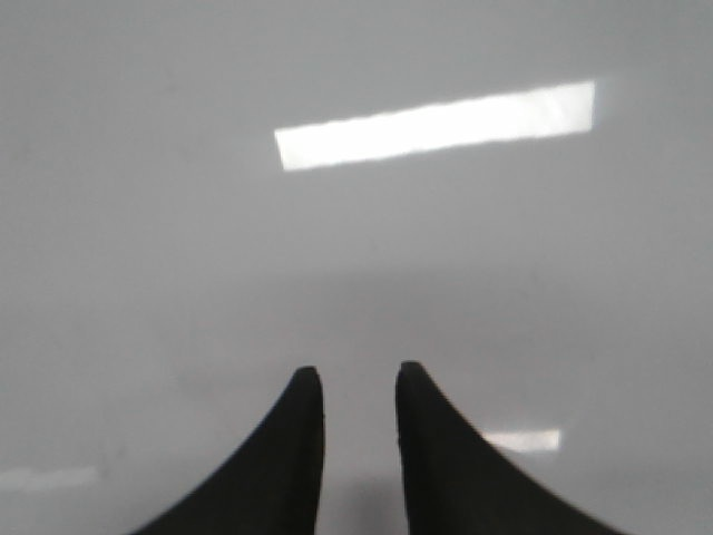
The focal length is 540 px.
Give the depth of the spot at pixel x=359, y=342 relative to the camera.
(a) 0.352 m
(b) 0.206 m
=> b
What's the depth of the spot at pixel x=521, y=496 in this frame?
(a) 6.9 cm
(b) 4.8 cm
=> a
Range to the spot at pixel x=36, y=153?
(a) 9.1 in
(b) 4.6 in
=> a
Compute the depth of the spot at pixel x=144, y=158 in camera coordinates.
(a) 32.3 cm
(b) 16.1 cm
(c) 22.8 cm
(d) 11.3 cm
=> c
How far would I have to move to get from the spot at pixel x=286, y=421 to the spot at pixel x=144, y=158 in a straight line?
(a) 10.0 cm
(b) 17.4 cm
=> b
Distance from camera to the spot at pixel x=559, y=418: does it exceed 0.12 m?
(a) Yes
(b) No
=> a
